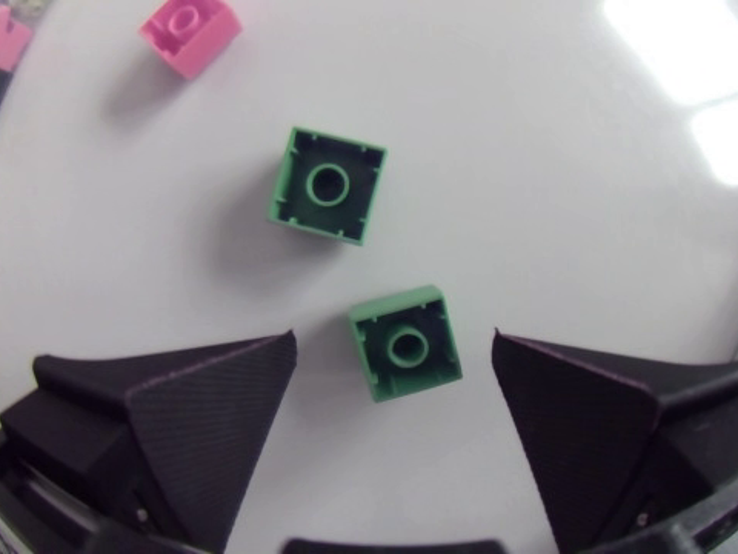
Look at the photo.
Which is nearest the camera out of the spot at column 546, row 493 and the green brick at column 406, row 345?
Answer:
the spot at column 546, row 493
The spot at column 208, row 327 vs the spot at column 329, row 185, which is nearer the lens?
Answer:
the spot at column 329, row 185
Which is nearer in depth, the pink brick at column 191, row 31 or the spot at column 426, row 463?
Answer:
the pink brick at column 191, row 31
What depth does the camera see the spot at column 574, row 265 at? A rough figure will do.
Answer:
around 5 inches
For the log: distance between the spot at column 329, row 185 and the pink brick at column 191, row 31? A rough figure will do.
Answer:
around 3 inches
